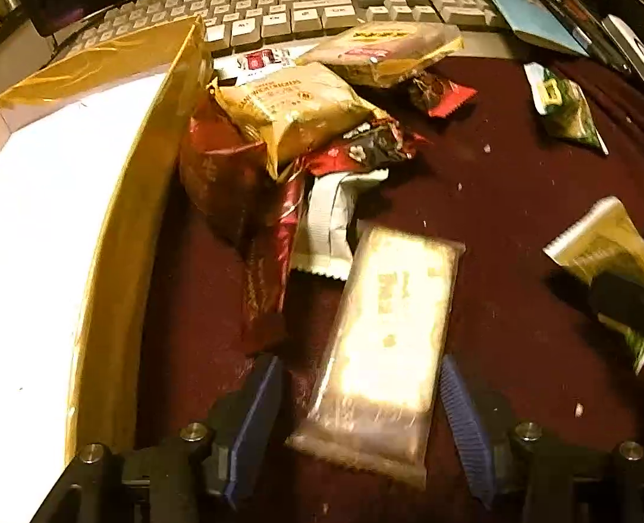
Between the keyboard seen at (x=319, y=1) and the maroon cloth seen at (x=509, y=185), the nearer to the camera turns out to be the maroon cloth.
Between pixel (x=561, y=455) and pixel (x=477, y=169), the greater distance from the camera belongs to pixel (x=477, y=169).
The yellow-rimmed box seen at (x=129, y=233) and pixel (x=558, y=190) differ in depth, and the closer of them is the yellow-rimmed box seen at (x=129, y=233).
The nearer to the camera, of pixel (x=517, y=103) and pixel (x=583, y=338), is pixel (x=583, y=338).
